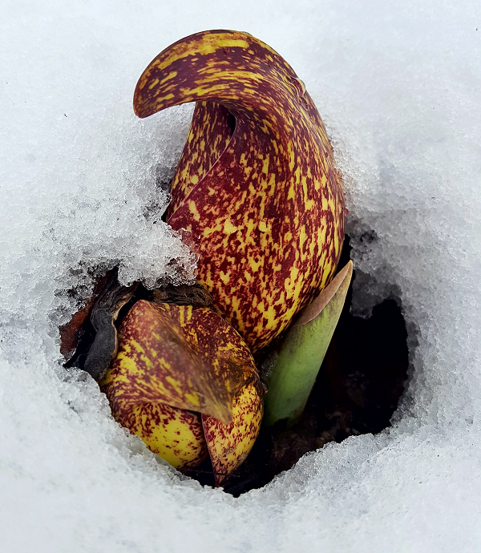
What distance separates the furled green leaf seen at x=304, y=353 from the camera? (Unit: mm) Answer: Approximately 260 millimeters.
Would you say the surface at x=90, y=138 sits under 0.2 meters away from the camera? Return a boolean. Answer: False
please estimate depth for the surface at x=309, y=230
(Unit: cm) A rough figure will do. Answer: The surface at x=309, y=230 sits about 24 centimeters away.
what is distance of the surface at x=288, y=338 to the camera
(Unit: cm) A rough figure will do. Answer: Estimated at 27 centimeters.
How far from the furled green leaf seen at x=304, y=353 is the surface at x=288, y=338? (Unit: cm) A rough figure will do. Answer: approx 1 centimeter
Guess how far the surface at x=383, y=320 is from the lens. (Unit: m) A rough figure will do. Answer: Around 0.33 meters.
